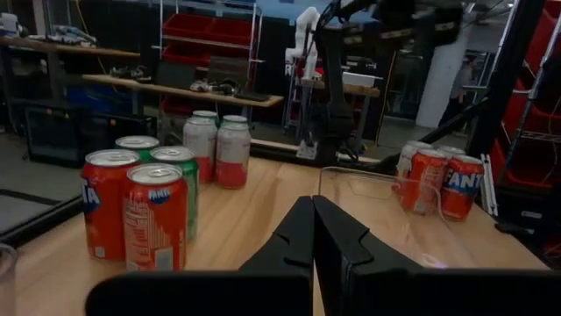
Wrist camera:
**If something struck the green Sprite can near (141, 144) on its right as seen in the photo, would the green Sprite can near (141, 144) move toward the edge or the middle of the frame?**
the edge

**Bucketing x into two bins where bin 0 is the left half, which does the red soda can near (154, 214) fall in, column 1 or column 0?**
column 0

